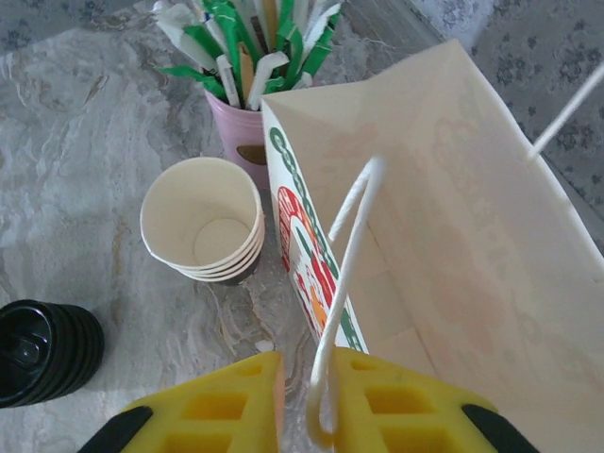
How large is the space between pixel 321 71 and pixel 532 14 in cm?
25.7

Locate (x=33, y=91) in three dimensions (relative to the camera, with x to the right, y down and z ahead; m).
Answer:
(-0.361, -0.182, 0.488)

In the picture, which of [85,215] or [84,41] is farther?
[84,41]

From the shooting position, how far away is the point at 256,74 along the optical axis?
265 mm

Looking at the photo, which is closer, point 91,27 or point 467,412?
point 467,412

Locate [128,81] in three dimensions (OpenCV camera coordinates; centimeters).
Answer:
(-23.7, -19.8, 49.7)

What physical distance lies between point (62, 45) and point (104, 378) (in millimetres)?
453

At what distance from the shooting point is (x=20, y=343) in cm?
33.3

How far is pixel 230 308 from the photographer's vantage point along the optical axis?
1.330 feet

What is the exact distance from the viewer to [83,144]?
1.523 feet

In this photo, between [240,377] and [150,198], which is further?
[150,198]

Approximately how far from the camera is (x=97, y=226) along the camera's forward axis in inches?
16.96

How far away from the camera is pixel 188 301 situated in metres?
0.406

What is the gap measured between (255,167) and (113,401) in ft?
0.924

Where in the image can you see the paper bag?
(473, 236)

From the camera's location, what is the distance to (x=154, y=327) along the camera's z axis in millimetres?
397

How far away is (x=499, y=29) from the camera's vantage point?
46.3 cm

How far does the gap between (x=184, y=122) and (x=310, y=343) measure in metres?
0.319
